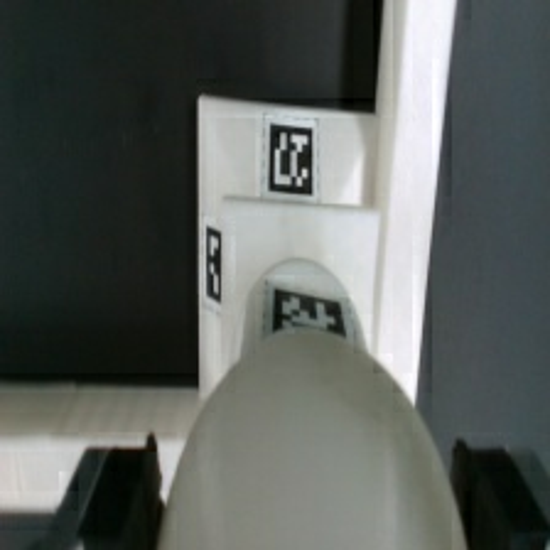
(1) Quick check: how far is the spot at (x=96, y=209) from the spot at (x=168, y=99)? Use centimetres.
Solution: 4.7 cm
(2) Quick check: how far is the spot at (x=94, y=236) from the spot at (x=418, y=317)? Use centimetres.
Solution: 15.8 cm
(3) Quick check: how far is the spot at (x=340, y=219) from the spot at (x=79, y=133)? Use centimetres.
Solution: 12.9 cm
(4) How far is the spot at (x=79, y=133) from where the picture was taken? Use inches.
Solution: 7.3 in
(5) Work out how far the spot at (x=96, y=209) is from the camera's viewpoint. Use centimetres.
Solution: 19.1 cm
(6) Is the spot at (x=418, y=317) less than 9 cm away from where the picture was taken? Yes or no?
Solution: no
